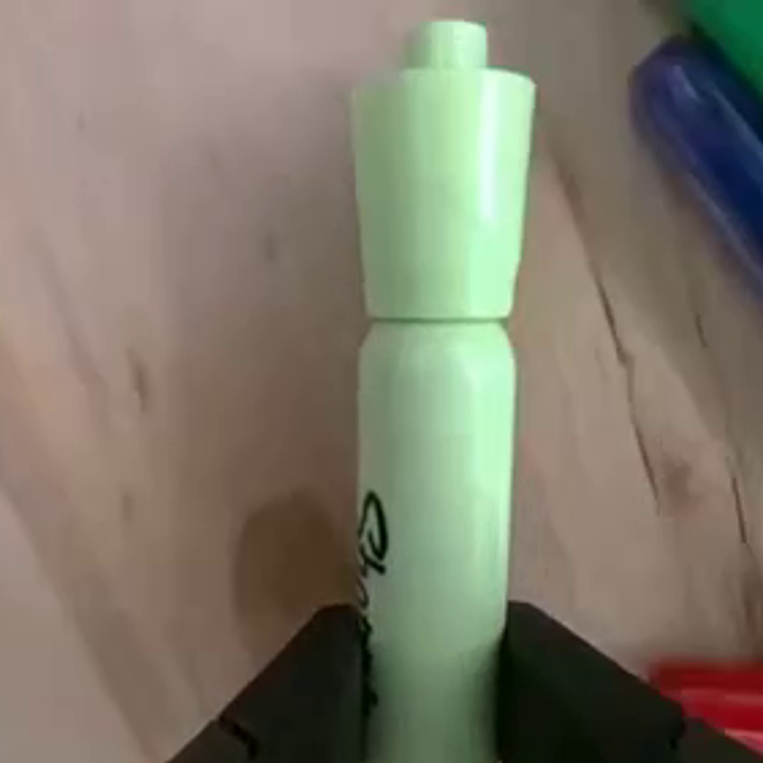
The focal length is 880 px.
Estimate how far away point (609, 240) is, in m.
0.099
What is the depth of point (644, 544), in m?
0.107
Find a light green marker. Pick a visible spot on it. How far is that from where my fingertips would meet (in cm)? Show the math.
Where the fingertips would meet: at (439, 642), depth ~ 10.9 cm
Light green marker: at (438, 118), depth ~ 7.7 cm
Ahead = object depth - fingertip depth = 7.7 - 10.9 = -3.2 cm
Right of the fingertips ~ -0.3 cm
Down from the fingertips ~ -5.1 cm
Total distance = sqrt(ahead**2 + right**2 + down**2) = sqrt((-3.2)**2 + (-0.3)**2 + (-5.1)**2) = 6.0 cm
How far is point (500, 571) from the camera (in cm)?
9.0
